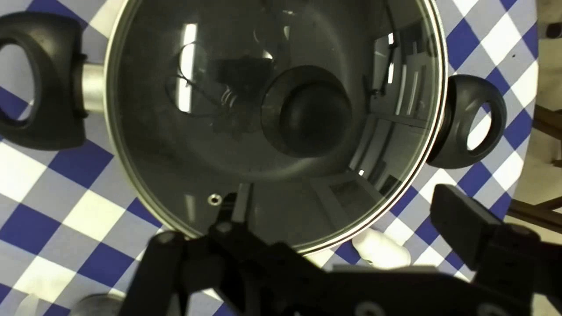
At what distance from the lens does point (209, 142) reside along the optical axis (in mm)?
322

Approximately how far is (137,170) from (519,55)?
17.70 inches

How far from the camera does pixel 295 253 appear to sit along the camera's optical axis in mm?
95

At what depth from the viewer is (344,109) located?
18.9cm

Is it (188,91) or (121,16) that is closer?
(121,16)

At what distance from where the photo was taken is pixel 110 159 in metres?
0.313

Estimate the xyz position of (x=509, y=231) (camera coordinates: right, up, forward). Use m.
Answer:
(0.081, -0.026, 0.115)

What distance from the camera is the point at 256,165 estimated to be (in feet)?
1.119

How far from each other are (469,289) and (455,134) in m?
0.223

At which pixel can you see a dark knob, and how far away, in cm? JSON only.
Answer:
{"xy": [314, 118], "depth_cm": 18.6}

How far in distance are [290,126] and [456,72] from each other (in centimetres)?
29.1

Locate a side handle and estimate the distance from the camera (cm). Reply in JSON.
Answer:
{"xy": [59, 83], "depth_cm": 19.0}

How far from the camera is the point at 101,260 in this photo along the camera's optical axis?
13.51 inches

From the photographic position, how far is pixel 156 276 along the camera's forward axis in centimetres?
9.0

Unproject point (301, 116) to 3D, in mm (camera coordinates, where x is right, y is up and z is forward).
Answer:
(11, 25, 185)

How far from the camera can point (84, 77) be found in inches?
7.78

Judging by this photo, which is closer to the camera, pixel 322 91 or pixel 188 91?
pixel 322 91

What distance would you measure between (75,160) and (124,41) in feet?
0.543

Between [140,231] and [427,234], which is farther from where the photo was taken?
[427,234]
